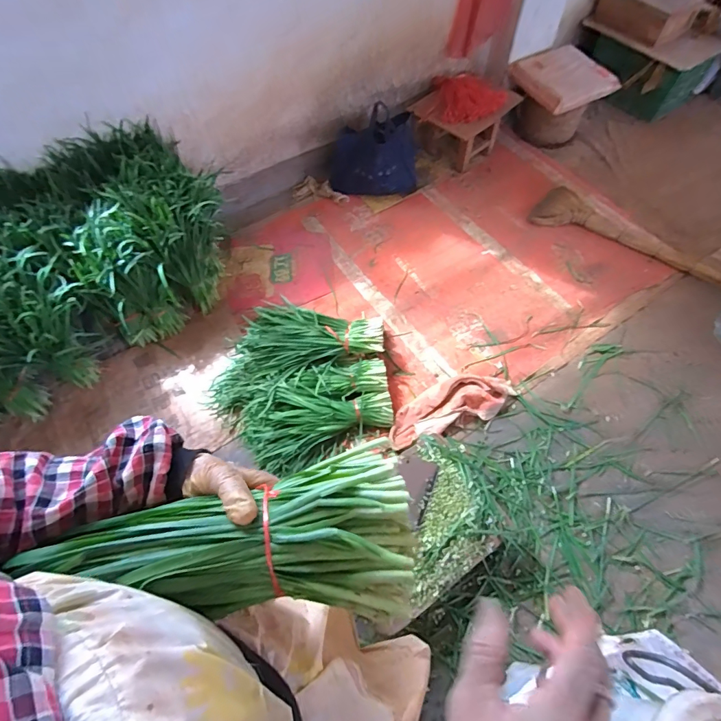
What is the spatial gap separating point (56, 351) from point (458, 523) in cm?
117.3

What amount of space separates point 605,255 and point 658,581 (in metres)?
1.145

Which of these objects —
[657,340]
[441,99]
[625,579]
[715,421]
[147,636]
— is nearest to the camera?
[147,636]

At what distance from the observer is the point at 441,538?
1.009 meters

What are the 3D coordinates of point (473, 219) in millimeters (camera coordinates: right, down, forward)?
(471, -588, 1737)

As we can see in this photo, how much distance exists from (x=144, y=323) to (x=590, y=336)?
4.997 feet

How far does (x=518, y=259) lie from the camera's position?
5.338 feet

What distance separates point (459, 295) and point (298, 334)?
61.8 centimetres

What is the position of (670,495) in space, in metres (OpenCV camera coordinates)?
(0.898, 0.391, 1.208)

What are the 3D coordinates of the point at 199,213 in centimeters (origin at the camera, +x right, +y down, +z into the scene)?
(-50.3, -45.8, 130.3)

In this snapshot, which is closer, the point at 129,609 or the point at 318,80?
the point at 129,609

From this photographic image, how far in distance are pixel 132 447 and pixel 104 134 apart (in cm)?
135.3

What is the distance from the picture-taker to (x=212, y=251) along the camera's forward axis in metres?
1.506

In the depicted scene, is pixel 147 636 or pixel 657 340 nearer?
pixel 147 636

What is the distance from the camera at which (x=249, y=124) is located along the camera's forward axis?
1577 millimetres

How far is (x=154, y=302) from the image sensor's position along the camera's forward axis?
1359 mm

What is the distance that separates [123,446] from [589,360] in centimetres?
143.5

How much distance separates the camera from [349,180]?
177.9cm

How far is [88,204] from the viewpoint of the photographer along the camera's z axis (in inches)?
46.96

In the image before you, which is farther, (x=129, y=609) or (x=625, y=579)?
(x=625, y=579)

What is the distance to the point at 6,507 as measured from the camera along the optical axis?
31.0 cm

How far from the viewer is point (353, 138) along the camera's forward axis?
5.564 ft

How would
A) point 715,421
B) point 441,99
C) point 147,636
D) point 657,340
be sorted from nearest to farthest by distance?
1. point 147,636
2. point 715,421
3. point 657,340
4. point 441,99
